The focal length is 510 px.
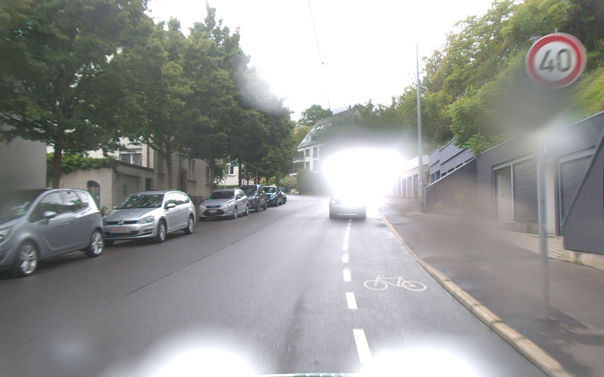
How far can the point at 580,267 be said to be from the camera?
8.54m

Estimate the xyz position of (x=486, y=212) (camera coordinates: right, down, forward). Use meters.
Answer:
(8.89, 1.29, 25.10)

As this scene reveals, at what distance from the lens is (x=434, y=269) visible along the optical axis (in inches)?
357

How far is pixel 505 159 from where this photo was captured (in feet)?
72.3

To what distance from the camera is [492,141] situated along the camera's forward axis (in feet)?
88.7

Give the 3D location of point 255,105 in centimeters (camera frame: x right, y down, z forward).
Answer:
(-310, -465, 3094)

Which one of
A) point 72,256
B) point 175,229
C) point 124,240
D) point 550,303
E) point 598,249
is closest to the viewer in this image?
point 550,303

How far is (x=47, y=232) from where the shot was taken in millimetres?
9887

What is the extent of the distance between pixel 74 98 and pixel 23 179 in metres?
5.18

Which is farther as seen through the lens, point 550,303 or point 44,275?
point 44,275

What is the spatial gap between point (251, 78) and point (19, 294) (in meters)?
24.1

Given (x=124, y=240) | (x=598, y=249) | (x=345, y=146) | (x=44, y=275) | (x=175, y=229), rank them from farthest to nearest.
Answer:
(x=345, y=146)
(x=175, y=229)
(x=124, y=240)
(x=44, y=275)
(x=598, y=249)

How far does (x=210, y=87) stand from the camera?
23710mm

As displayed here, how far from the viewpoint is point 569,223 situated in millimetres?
9426

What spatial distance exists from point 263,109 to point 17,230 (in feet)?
93.8

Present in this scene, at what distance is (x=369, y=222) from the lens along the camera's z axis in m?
21.1

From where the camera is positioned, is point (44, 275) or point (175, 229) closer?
point (44, 275)

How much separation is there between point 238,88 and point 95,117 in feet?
43.8

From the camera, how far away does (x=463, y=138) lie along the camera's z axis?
2770 centimetres

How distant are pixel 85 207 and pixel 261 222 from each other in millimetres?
10023

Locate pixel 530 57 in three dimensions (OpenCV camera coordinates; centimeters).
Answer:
(251, -137, 569)

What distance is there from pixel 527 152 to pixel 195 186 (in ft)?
85.7

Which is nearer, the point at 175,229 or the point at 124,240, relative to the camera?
the point at 124,240
